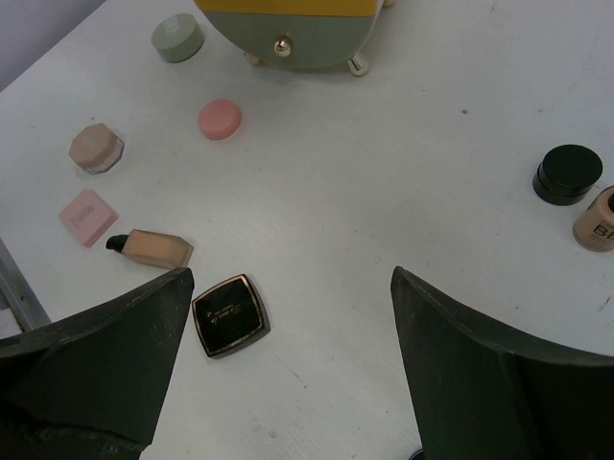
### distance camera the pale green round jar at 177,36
Roughly 55.4 centimeters

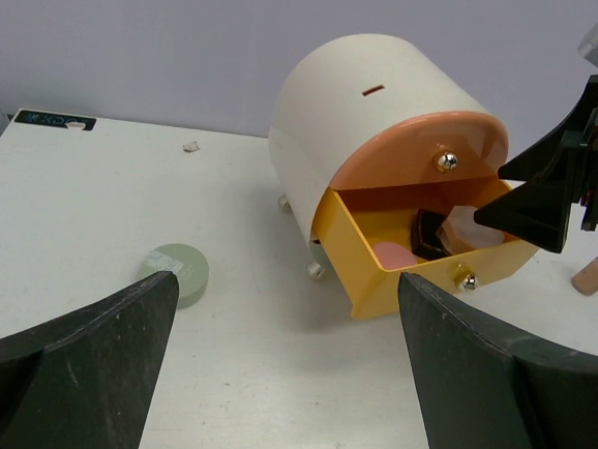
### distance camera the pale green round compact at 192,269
Roughly 46.6 centimeters

